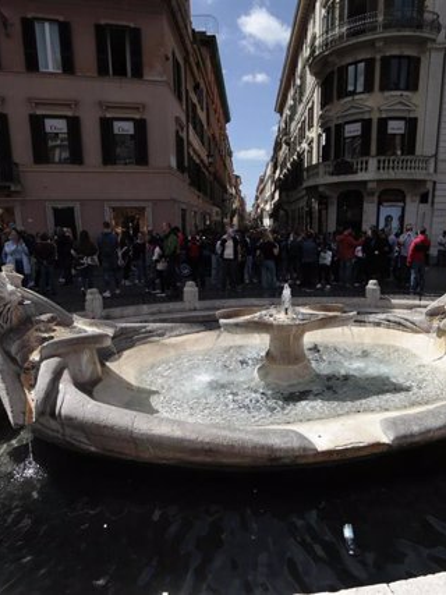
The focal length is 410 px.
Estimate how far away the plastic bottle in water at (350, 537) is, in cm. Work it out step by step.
Opposite edges: (347, 522), (352, 555)
True span ≈ 21.7 cm
Span in pixels = √((352 − 347)² + (555 − 522)²) = 33 px
Distance = focal length × true span ÷ span in pixels = 410 × 21.7 ÷ 33 = 269.6 cm
